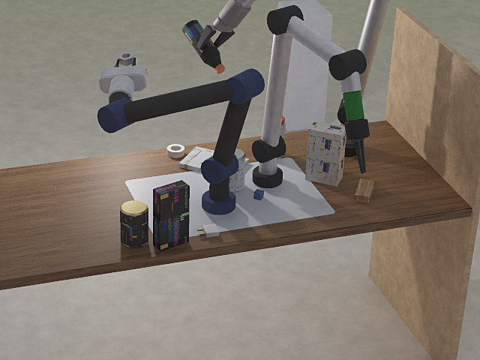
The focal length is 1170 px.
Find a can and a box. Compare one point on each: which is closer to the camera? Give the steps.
Can: at (134, 224), depth: about 304.3 cm
Box: at (325, 153), depth: about 337.4 cm
Compare the depths: 304.3 < 337.4
Closer to the camera: can
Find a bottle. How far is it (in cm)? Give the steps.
Location: (207, 49)
Edges: (187, 22), (222, 72)
Apparent size = sqrt((222 - 187)^2 + (72 - 22)^2) = 61 px
Physical size: about 19.3 cm
Distance from the camera = focal length * physical size / apparent size = 1170 * 19.3 / 61 = 370.2 cm
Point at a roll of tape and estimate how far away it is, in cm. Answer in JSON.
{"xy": [175, 151], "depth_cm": 353.1}
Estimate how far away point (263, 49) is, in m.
5.857
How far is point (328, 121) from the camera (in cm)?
517.4
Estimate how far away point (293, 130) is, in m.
5.070
